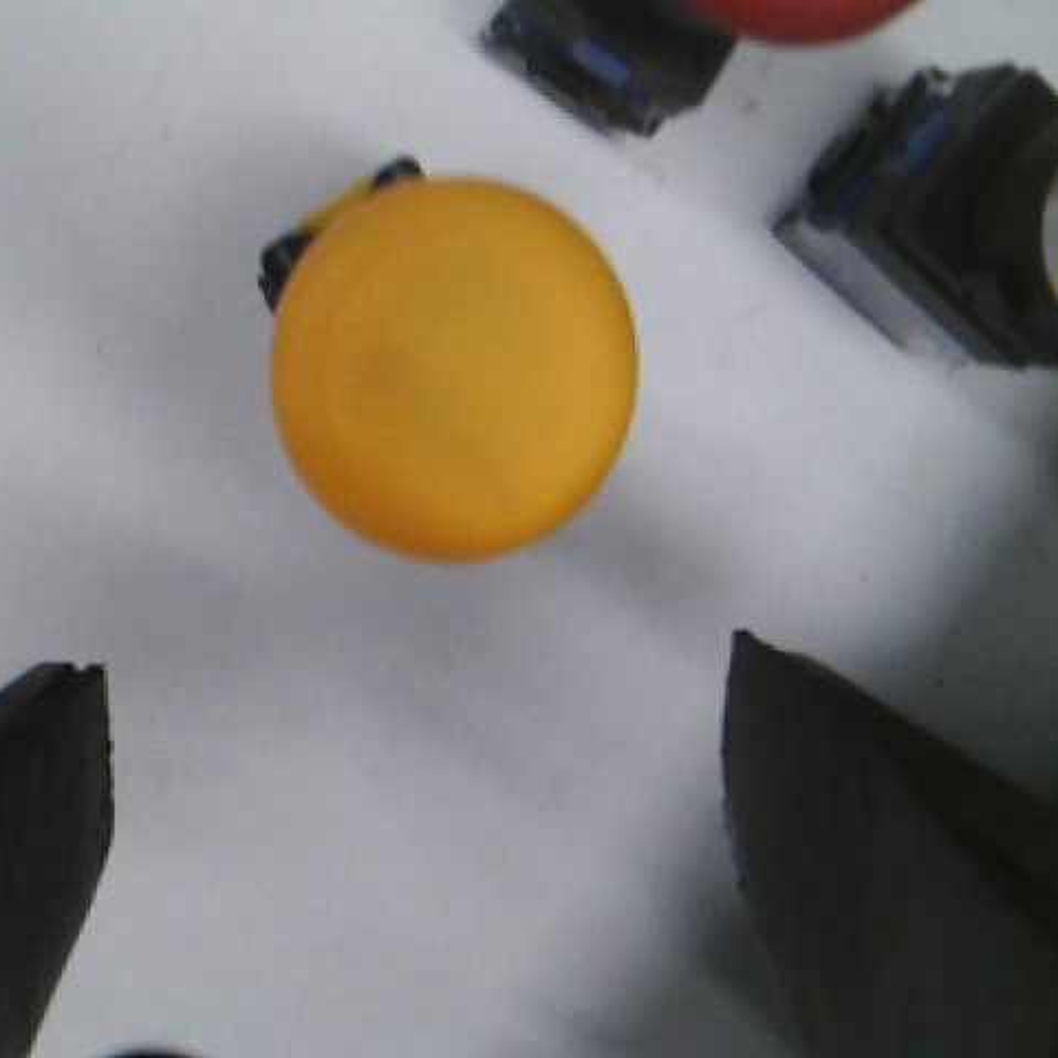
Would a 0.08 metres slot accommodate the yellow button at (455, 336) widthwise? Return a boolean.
true
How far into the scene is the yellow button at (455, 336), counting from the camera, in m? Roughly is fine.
0.11 metres
